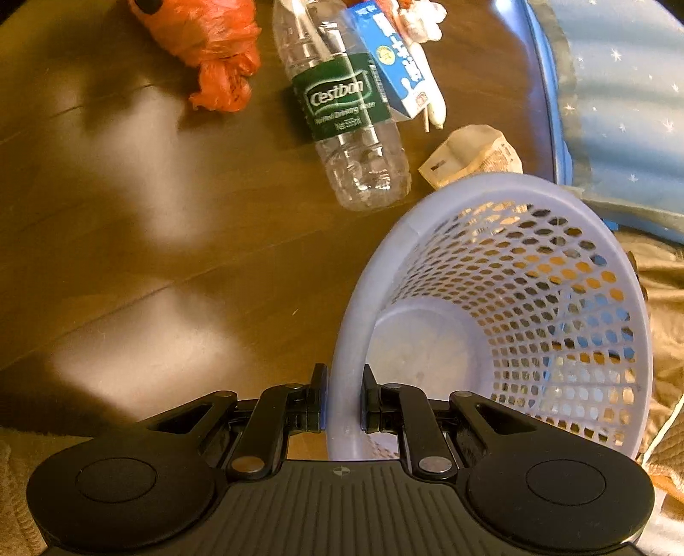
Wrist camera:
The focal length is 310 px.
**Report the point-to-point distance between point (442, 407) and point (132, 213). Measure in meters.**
0.196

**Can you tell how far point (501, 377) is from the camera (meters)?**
0.254

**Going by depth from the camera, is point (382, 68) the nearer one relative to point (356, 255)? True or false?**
true

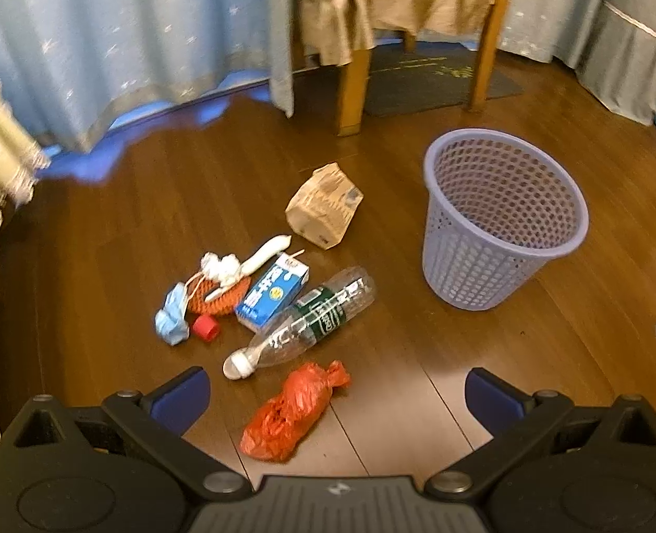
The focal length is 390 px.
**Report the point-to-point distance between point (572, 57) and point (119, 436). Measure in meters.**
1.705

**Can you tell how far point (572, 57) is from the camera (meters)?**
1.143

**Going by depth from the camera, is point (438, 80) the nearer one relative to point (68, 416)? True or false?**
false

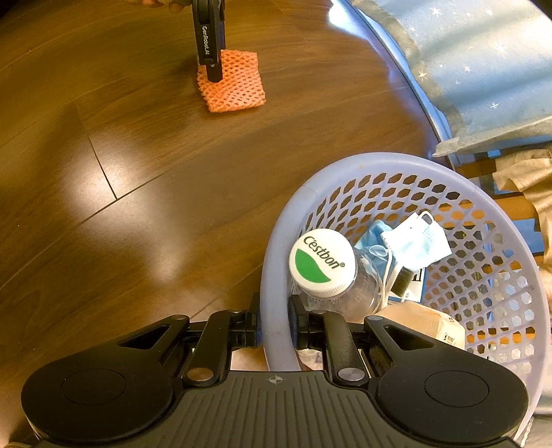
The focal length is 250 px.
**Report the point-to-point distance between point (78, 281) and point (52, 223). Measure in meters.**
0.061

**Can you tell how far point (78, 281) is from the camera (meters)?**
0.185

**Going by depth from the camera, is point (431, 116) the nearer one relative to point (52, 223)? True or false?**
false

